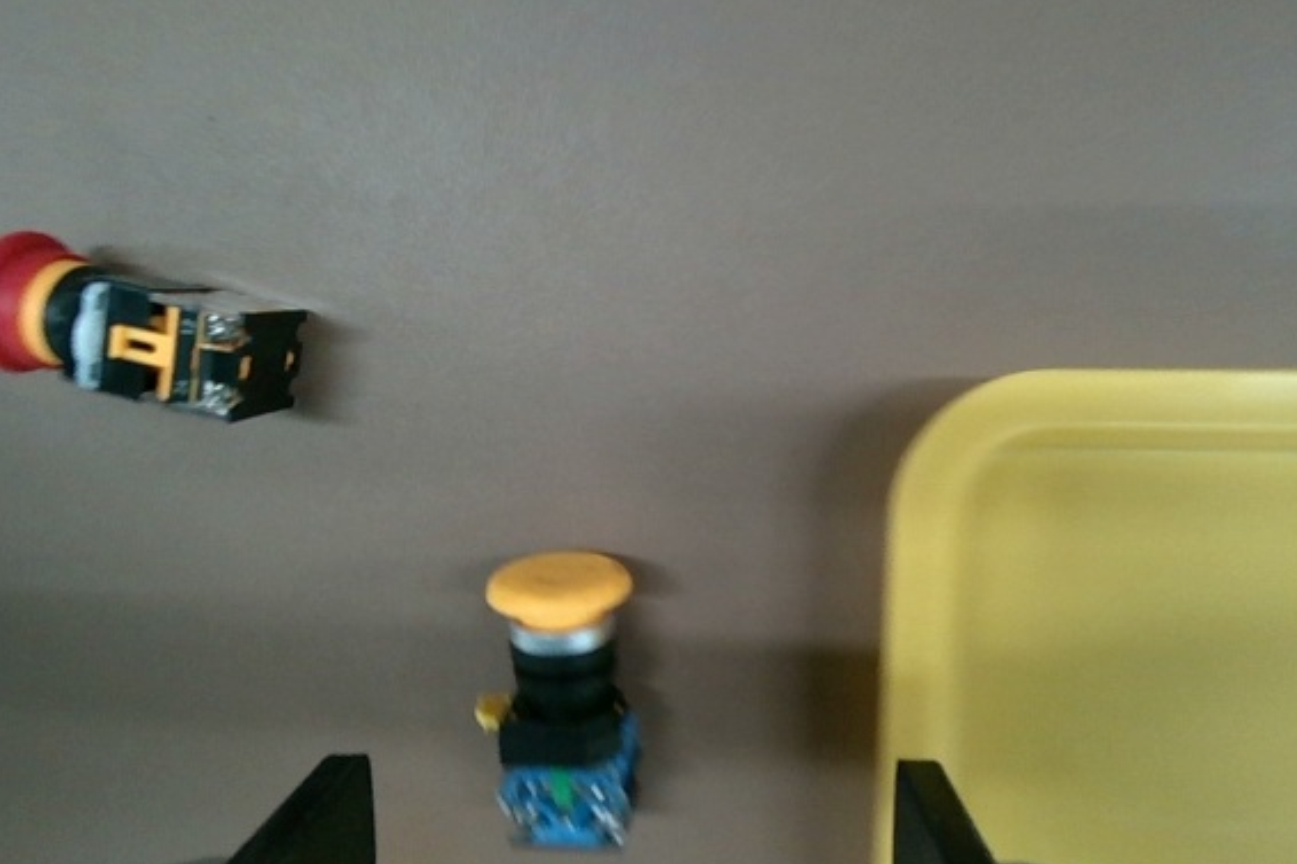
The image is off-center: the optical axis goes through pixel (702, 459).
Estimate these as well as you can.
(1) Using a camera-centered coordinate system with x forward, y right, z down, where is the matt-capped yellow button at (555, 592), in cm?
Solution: (23.5, -3.9, 3.5)
